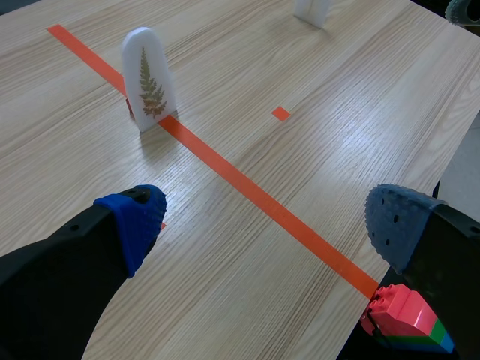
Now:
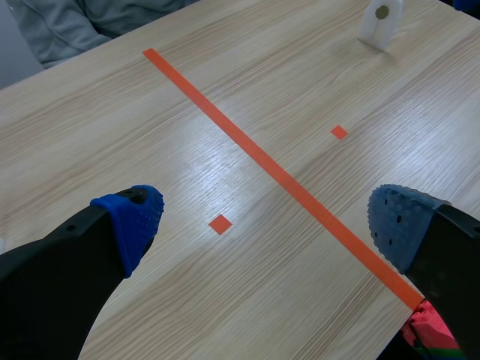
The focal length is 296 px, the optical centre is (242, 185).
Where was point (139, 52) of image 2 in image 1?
[43, 29]
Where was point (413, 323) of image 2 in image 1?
[371, 312]
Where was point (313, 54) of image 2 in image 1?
[248, 31]
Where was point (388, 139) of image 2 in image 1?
[331, 119]
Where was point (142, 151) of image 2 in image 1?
[50, 147]
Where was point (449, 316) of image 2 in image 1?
on the gripper
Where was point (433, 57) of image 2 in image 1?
[369, 34]
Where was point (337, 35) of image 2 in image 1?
[272, 12]
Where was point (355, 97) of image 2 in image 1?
[295, 76]
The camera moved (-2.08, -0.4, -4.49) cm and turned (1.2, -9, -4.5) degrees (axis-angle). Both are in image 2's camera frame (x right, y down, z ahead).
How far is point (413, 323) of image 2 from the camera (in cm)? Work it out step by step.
Same point in image 1: (371, 312)
Lens distortion: small
Corrected for the turn = (371, 312) rotated by (-1.2, 9, 4.5) degrees = (420, 343)
Shift in y = 343 - 323 = 20 px
Pixels from centre = 343 - 185 = 158 px
Depth = (focal length * move down - pixels from centre * move ahead) / shift = (296 * (-0.4) - 158 * (-4.49)) / 20 = (-118.4 - (-709.42)) / 20 = 591.02 / 20 = 29.6 cm
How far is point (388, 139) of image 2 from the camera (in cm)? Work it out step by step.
Same point in image 1: (331, 119)
Lens distortion: small
Corrected for the turn = (331, 119) rotated by (-1.2, 9, 4.5) degrees = (389, 131)
Shift in y = 131 - 139 = -8 px, too small to triangulate
Depth ≈ 41.9 cm
